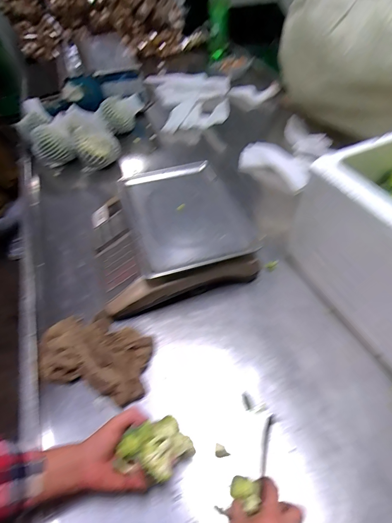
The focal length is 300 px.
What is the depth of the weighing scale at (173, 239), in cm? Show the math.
Edges: (208, 162), (109, 316)
True span ≈ 44.2 cm
Span in pixels = √((208 − 109)² + (316 − 162)²) = 183 px
Distance from the camera = focal length × true span ÷ span in pixels = 300 × 44.2 ÷ 183 = 72.5 cm
